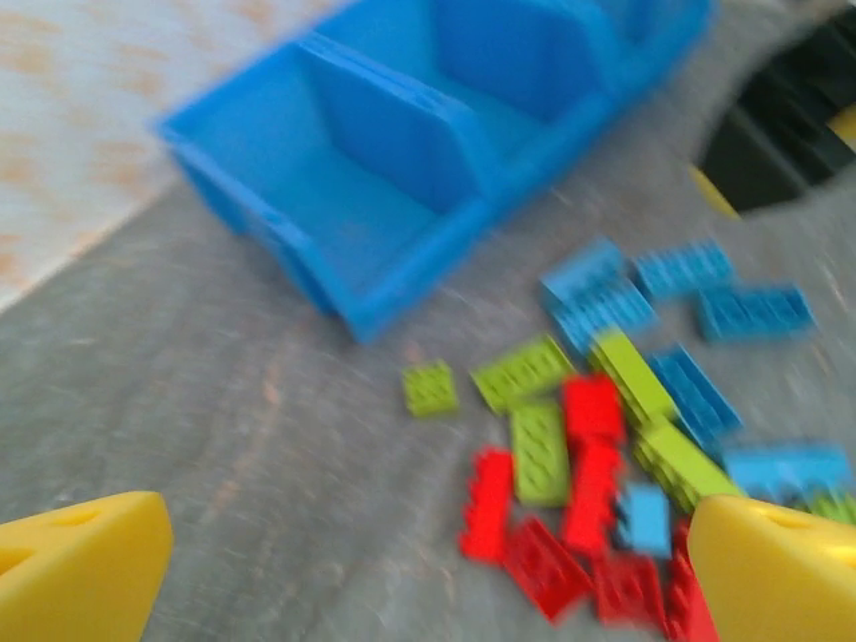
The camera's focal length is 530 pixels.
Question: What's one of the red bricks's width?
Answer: Around 3.4 cm.

